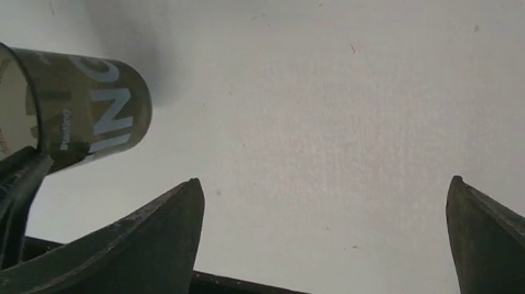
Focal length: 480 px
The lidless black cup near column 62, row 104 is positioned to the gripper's left.
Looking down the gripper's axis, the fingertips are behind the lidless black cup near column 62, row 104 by 10.4 cm.
